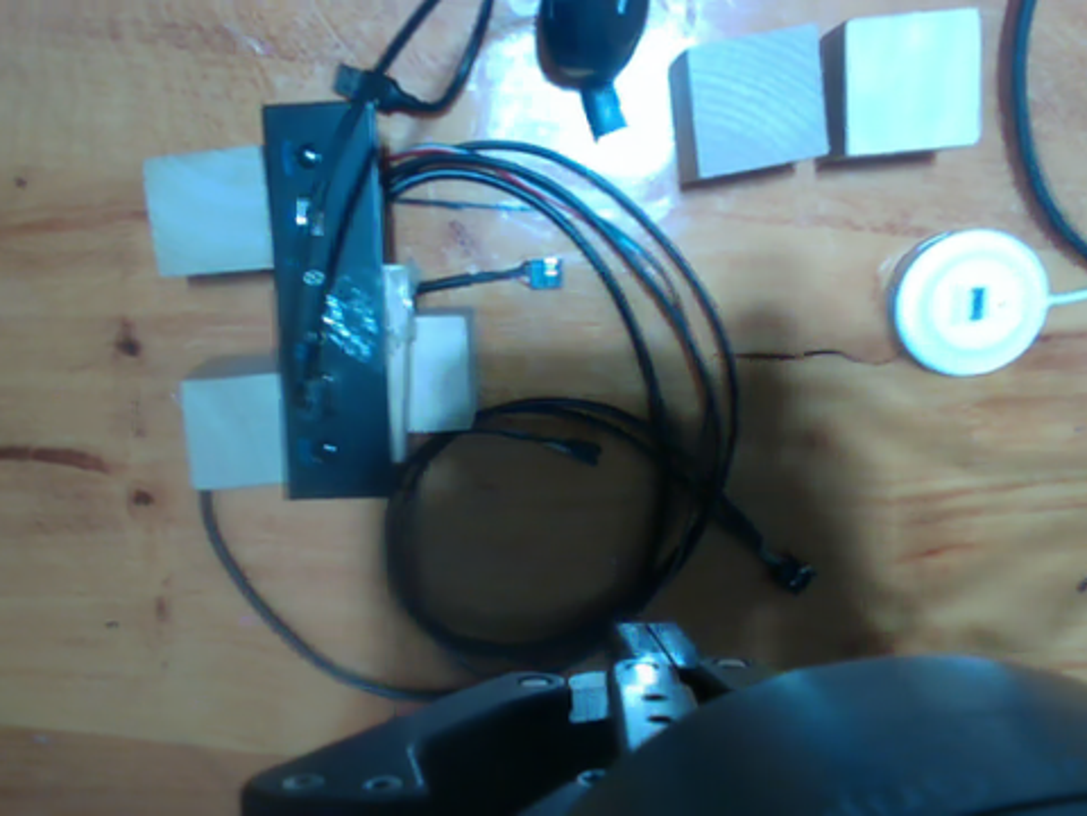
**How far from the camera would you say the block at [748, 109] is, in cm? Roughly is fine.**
39 centimeters

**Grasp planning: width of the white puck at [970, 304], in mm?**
61 millimeters

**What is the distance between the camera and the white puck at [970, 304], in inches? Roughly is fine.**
17 inches

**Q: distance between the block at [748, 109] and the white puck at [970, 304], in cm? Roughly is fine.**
13 centimeters

